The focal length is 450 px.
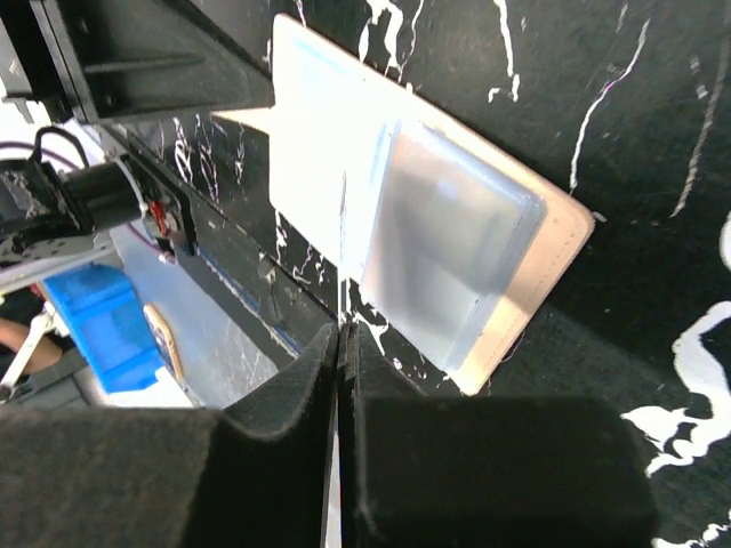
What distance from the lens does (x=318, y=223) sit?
9.16 inches

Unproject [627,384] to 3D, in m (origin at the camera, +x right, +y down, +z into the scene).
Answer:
(0.087, 0.035, 0.147)

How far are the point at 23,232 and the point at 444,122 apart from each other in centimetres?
36.6

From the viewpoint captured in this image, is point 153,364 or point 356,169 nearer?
point 356,169

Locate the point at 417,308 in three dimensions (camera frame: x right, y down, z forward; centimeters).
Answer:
(2.3, 1.3, 19.9)

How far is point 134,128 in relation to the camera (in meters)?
0.416

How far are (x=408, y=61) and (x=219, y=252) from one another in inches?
10.73

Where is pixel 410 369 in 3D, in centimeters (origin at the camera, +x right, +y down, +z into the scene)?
(2.4, 4.9, 24.0)

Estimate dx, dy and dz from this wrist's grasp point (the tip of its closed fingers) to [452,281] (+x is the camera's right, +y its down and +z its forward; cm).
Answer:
(4.2, -1.6, 2.8)

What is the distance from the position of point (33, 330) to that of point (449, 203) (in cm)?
152.7

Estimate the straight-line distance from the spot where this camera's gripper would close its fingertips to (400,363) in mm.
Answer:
104

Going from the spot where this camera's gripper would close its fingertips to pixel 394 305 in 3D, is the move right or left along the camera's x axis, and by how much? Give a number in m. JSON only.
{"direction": "right", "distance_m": 0.021}

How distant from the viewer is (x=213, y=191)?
33.8 centimetres

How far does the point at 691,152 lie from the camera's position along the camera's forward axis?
0.355 ft

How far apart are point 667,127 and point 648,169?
0.44 inches

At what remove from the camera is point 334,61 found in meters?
0.182

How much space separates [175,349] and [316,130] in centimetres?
63.4

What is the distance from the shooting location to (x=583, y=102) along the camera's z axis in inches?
4.78

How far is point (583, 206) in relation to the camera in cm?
13.4

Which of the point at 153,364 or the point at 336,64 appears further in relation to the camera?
the point at 153,364

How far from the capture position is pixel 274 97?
8.54 inches

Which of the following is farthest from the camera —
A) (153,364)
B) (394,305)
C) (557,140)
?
(153,364)

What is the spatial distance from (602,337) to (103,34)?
0.228 m

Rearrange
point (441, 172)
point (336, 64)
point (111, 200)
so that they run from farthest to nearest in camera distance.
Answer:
point (111, 200)
point (336, 64)
point (441, 172)

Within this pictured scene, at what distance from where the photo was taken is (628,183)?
12.2 cm

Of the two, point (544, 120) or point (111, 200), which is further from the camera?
point (111, 200)

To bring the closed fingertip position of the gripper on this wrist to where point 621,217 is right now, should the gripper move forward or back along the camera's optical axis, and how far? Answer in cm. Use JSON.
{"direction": "back", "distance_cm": 2.3}
